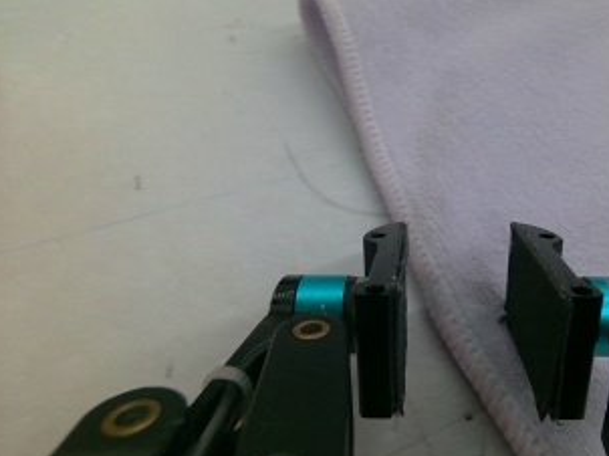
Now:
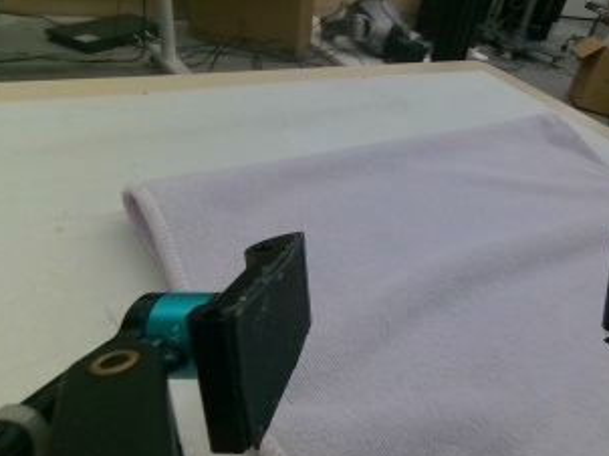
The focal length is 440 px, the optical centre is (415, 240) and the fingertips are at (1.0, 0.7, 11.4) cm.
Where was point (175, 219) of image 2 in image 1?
[364, 34]
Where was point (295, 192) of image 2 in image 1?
[509, 17]
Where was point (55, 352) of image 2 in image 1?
[229, 188]
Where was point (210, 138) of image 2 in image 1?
out of view
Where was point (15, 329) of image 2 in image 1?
[190, 153]
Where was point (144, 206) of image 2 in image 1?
[326, 12]
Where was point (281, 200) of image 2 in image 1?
[492, 26]
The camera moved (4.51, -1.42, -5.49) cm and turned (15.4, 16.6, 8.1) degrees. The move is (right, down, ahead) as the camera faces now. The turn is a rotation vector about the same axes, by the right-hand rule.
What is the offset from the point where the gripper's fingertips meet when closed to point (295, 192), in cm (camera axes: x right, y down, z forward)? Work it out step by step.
Same point in image 1: (509, 17)
Lens distortion: small
With the camera's turn undone = (509, 17) rotated by (-15.4, -16.6, -8.1) degrees = (356, 151)
Shift in x = 356 - 295 = 61 px
Pixels from centre = 356 - 415 = -59 px
Depth = (focal length * move right - pixels from centre * move ahead) / shift = (440 * 4.51 - (-59) * (-5.49)) / 61 = (1984.4 - 323.91) / 61 = 1660.49 / 61 = 27.2 cm
Right of the camera = (x - centre x) * depth / focal length = (295 - 415) * 27.2 / 440 = -7.4 cm
Down from the camera = (y - centre y) * depth / focal length = (192 - 240) * 27.2 / 440 = -3.0 cm
Offset = (right, down, depth) - fingertips = (-7.4, -3.0, 27.2) - (1.0, 0.7, 11.4) = (-8.4, -3.7, 15.8) cm
Is that point where the fingertips would close? no
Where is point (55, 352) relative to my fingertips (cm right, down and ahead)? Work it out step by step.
Same point in image 1: (229, 188)
Lens distortion: small
With the camera's turn undone = (229, 188) rotated by (-15.4, -16.6, -8.1) degrees = (50, 352)
Shift in x = 50 - 55 = -5 px, too small to triangulate
Depth by eye ≈ 15.8 cm
Right of the camera ≈ -13.1 cm
Down from the camera ≈ 4.1 cm
Offset = (right, down, depth) - fingertips = (-13.1, 4.1, 15.8) - (1.0, 0.7, 11.4) = (-14.1, 3.4, 4.4) cm
Is that point where the fingertips would close? no
